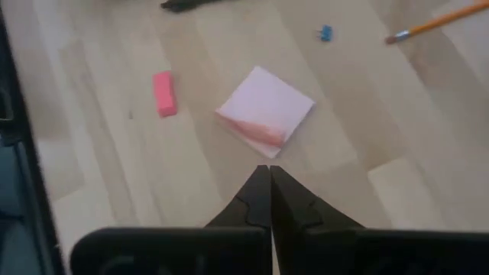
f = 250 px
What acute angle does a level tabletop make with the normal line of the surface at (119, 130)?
About 90 degrees

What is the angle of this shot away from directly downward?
About 12 degrees

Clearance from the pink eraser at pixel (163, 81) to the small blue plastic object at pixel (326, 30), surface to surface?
About 17.2 cm

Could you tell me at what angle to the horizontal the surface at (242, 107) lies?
About 14 degrees

